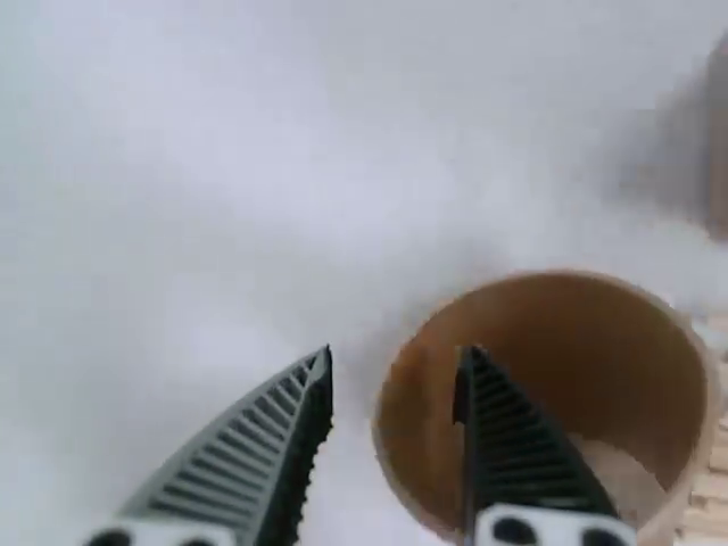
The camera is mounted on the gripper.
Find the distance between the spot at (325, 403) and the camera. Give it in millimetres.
120 millimetres
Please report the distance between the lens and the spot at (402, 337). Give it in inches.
6.6 inches
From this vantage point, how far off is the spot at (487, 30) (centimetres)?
13.2 centimetres
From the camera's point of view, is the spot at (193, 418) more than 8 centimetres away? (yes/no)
Yes
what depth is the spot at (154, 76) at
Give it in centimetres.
13.8 centimetres
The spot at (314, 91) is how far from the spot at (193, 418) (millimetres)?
118 millimetres
